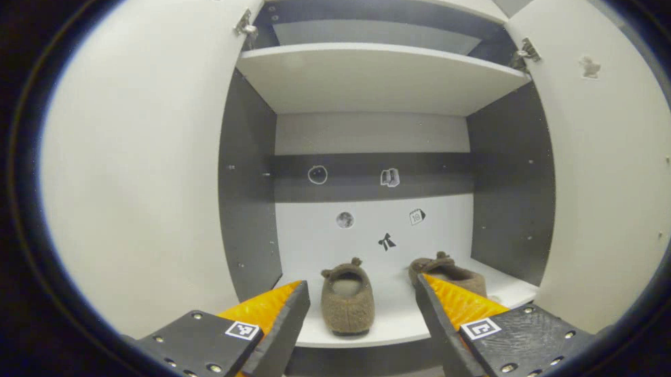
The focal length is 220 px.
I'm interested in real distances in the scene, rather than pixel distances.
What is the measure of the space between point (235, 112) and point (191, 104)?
0.129m

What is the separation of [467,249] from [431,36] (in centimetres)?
63.5

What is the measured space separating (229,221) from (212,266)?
94 mm

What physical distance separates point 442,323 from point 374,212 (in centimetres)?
40.6

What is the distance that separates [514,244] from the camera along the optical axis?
323mm

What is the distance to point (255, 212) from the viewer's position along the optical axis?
37.1 centimetres

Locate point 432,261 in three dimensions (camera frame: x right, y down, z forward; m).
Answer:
(0.170, 0.153, 0.342)

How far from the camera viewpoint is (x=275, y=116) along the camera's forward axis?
472 mm

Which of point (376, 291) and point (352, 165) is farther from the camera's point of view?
point (352, 165)

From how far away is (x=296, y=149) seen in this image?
0.482 m

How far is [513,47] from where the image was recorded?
22.9 centimetres

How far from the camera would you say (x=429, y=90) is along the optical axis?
36.9 cm

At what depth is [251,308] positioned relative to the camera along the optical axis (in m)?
0.111

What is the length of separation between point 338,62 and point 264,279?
460 millimetres

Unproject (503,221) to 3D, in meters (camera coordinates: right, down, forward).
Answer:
(0.364, 0.091, 0.369)

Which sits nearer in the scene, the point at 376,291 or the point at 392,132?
the point at 376,291

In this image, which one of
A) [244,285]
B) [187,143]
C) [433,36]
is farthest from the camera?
[433,36]

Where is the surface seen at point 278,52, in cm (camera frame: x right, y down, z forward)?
(-9.1, -22.6, 25.5)

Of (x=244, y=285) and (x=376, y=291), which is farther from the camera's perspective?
(x=376, y=291)

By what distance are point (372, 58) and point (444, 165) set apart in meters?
0.345

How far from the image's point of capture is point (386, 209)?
1.602ft

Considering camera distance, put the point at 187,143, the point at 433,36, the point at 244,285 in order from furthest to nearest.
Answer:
the point at 433,36
the point at 244,285
the point at 187,143

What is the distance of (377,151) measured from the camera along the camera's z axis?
1.598 ft
